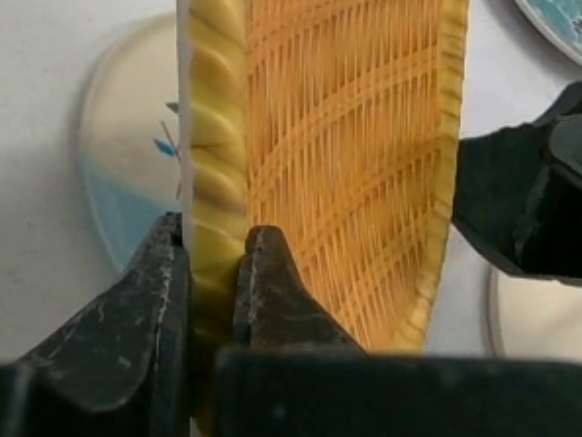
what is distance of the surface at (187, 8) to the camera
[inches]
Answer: 4.3
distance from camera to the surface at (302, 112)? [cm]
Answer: 18.8
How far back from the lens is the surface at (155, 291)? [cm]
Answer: 10.5
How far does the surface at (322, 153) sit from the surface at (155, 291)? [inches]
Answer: 4.2
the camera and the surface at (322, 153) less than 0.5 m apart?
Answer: Yes
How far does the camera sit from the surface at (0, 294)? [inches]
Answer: 12.1
